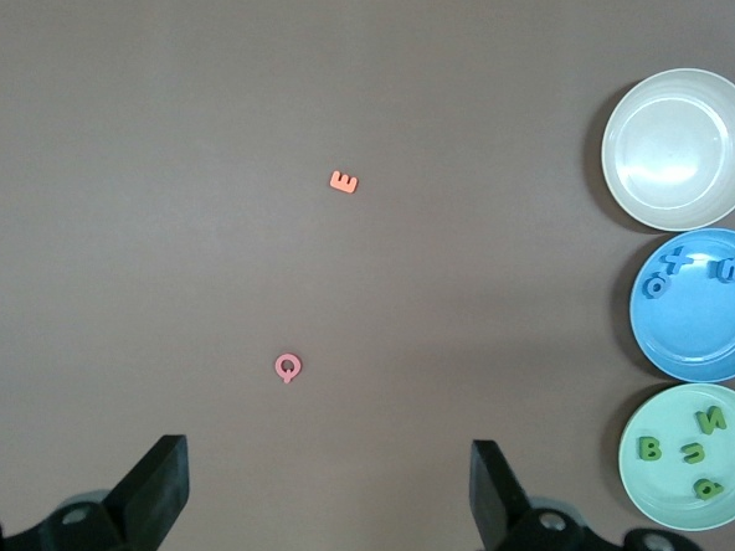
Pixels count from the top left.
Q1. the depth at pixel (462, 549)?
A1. 0.653 m

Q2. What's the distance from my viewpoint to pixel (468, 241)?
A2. 0.627 m

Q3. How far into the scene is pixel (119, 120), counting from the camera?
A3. 0.612 m

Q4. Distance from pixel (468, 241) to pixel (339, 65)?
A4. 0.279 m

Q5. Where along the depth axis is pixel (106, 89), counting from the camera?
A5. 0.609 m

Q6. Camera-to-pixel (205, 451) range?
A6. 0.641 m

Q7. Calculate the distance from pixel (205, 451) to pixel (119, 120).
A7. 0.449 m

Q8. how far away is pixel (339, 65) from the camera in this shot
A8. 0.611 m

